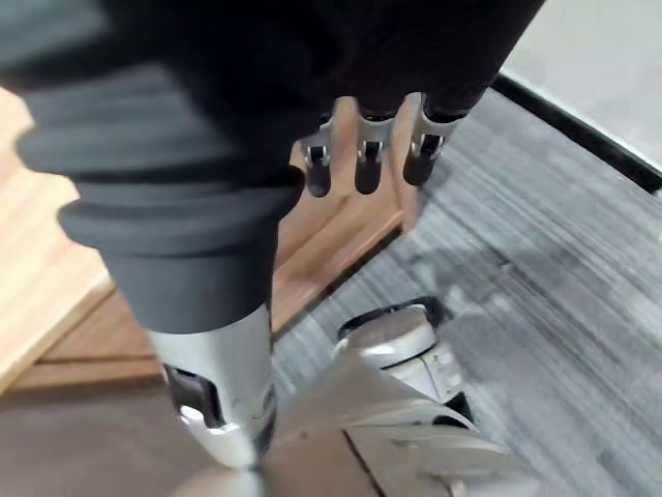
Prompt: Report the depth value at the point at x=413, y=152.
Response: 15.4 cm

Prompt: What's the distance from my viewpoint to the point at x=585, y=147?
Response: 68.3 cm

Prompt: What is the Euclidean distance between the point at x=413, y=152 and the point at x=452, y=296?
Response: 57.6 cm

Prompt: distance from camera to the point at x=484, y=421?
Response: 58.9 cm

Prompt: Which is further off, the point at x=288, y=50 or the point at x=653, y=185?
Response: the point at x=653, y=185

